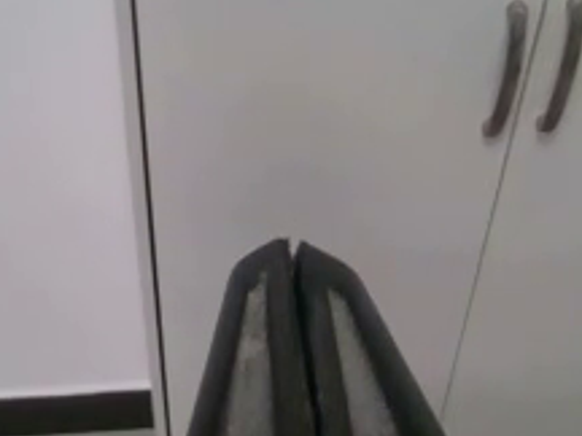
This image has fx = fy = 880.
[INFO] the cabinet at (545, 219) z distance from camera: 570 mm
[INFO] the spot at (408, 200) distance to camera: 540 mm
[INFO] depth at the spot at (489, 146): 526 mm
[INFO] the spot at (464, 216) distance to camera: 557 mm
